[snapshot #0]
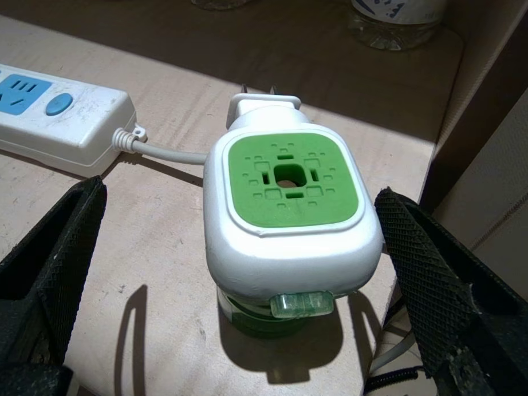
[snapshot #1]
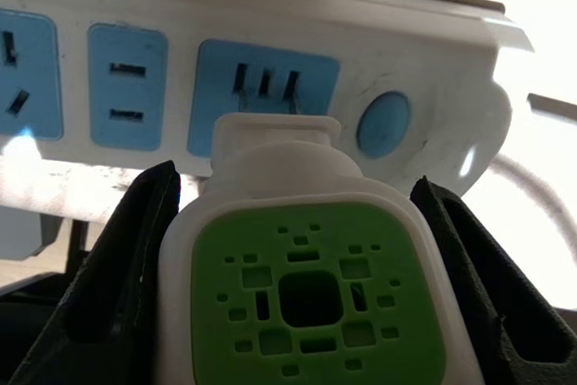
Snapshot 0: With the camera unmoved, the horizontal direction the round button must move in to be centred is right.
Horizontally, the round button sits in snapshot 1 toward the right.
